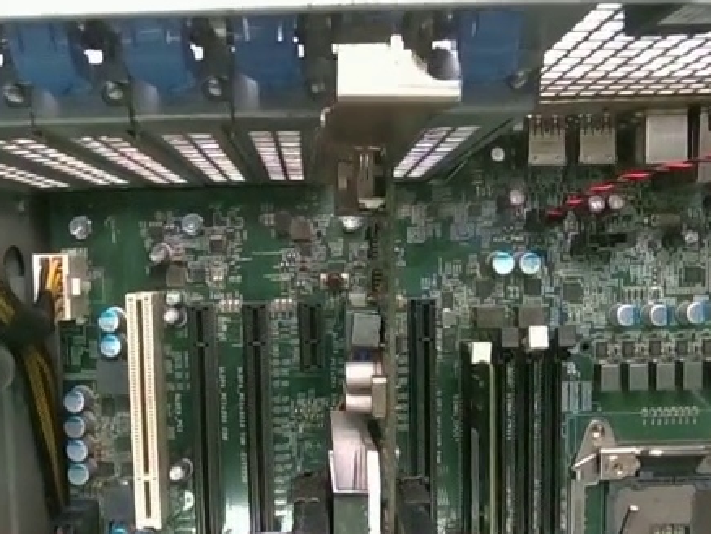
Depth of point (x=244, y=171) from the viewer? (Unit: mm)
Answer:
200 millimeters.
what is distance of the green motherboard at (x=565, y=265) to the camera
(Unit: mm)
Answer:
243 millimeters.
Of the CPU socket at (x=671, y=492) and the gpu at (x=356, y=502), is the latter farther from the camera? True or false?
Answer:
False.
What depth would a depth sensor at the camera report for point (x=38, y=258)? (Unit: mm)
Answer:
210 millimeters.
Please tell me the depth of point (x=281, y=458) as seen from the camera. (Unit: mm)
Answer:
236 millimeters.
